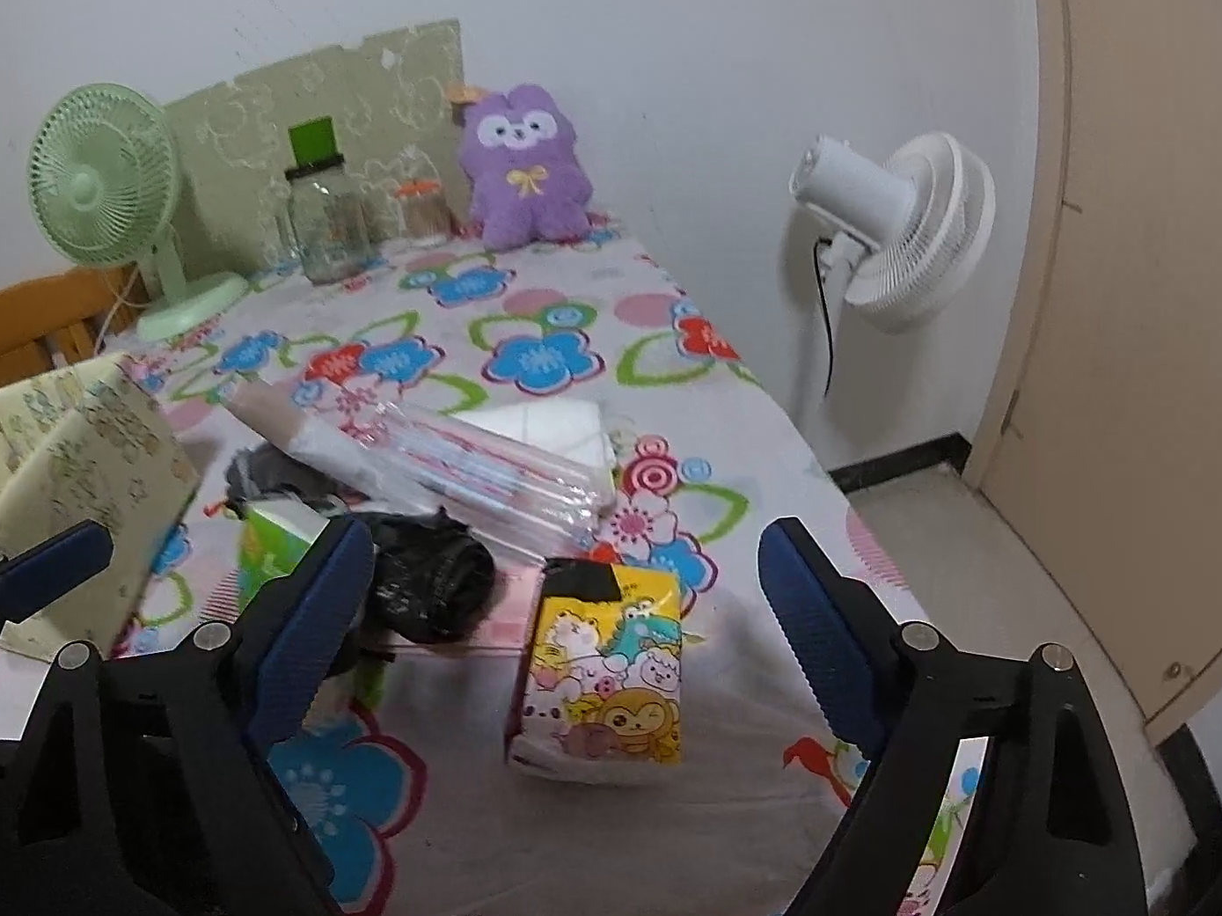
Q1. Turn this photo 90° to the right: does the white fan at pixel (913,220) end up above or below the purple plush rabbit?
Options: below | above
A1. below

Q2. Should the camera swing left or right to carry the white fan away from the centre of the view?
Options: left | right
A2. left

